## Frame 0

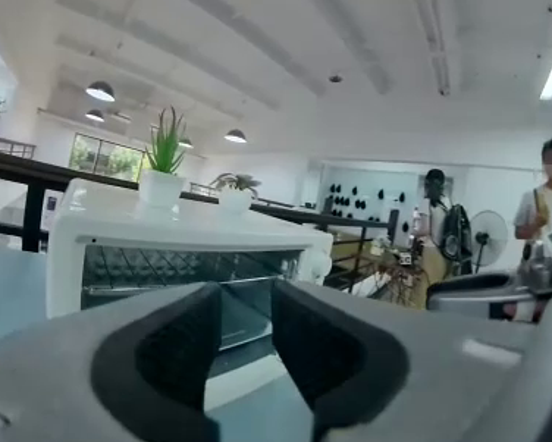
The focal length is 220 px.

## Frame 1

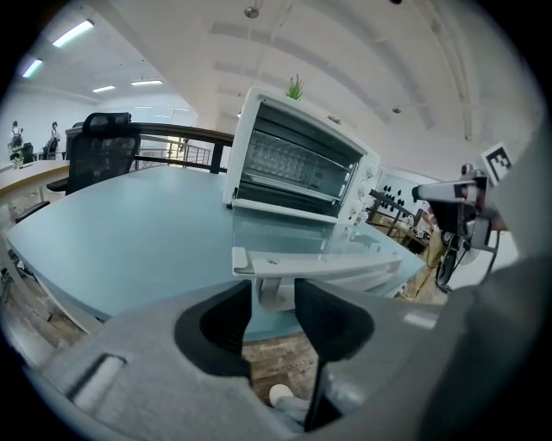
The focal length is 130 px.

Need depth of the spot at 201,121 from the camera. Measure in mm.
3442

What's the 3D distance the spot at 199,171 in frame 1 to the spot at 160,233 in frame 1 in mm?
666

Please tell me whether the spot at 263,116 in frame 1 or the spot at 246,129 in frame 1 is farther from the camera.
spot at 263,116 in frame 1

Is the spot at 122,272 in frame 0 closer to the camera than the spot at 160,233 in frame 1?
no

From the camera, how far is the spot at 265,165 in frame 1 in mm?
293

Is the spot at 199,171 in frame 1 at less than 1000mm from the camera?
yes

